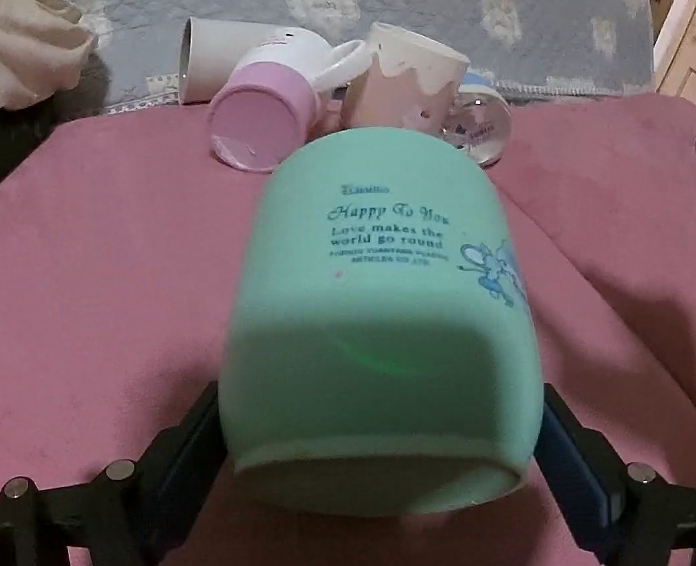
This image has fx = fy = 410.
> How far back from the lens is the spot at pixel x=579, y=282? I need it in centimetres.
approx. 25.4 centimetres
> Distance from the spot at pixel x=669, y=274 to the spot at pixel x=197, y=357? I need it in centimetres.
approx. 34.4 centimetres
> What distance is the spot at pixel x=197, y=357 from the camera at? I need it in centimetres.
approx. 14.8 centimetres
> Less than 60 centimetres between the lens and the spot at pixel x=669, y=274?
yes
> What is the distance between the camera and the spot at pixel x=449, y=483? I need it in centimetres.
approx. 8.3 centimetres
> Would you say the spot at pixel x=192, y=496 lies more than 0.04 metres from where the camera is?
yes
